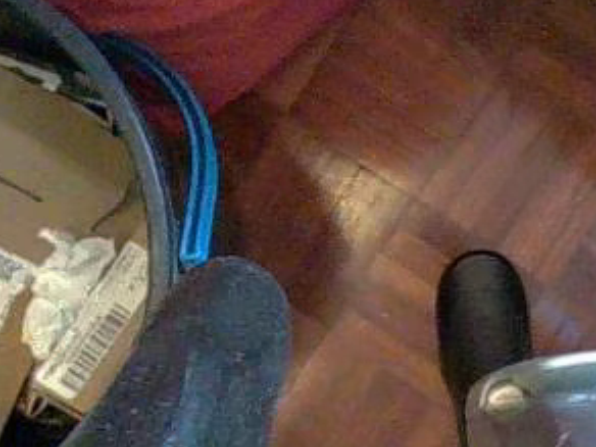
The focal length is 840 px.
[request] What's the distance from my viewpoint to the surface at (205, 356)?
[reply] 0.077 meters
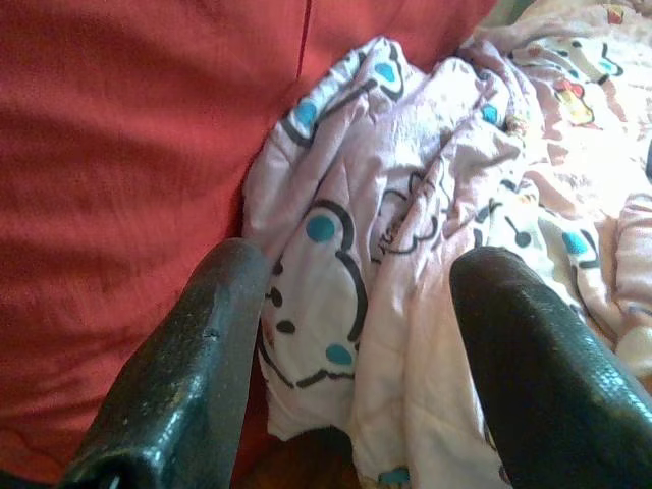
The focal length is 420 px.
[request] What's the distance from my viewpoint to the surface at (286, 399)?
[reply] 0.465 meters
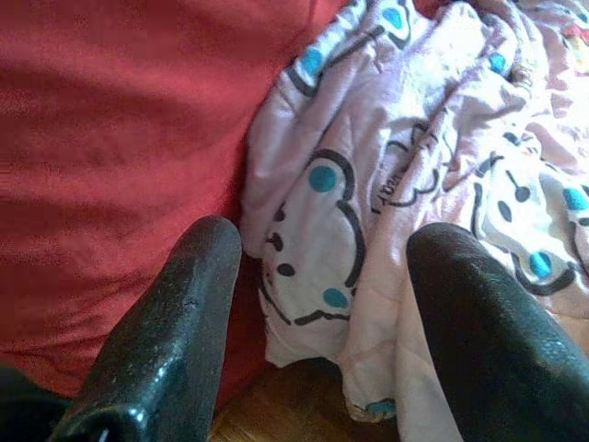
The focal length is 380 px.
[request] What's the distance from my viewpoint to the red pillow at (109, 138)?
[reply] 0.183 meters
